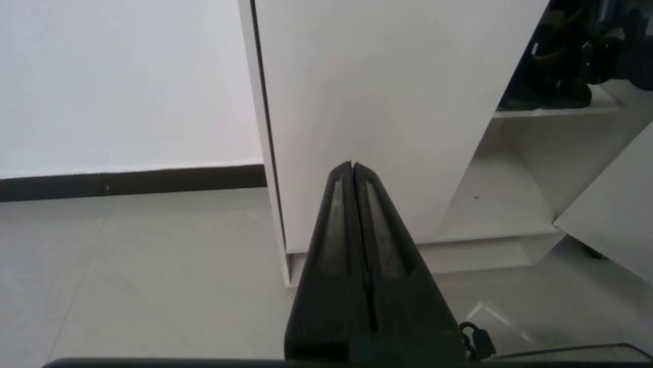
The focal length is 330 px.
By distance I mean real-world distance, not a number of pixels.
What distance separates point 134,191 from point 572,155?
2.357 ft

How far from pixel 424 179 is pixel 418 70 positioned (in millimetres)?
133

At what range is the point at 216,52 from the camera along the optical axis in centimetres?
46.6

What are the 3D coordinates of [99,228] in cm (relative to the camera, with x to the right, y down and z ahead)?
(-40.4, 7.5, 59.0)

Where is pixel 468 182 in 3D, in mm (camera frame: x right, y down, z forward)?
(226, -6, 522)

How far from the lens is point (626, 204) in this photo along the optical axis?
1.272ft

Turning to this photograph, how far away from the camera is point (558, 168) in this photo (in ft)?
1.56

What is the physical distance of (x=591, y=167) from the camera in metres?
0.42

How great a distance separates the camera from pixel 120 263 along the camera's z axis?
0.55 metres

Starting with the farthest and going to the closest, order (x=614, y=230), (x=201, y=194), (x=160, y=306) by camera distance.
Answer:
(x=201, y=194) → (x=160, y=306) → (x=614, y=230)

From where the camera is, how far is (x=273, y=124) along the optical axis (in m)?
0.28

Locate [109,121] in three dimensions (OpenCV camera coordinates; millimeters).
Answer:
(-344, -104, 527)

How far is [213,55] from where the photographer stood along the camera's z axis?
18.43 inches

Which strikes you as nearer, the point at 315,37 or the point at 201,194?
the point at 315,37

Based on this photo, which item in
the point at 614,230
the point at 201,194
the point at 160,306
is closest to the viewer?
the point at 614,230

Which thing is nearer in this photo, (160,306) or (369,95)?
(369,95)

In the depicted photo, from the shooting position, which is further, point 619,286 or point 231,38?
point 619,286

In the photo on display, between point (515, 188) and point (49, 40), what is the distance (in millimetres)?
697

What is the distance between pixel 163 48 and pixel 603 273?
31.24 inches

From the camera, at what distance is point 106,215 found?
0.61m

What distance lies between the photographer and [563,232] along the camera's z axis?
48.0 centimetres

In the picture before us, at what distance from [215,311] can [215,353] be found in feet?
0.20

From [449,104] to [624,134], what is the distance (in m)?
0.25
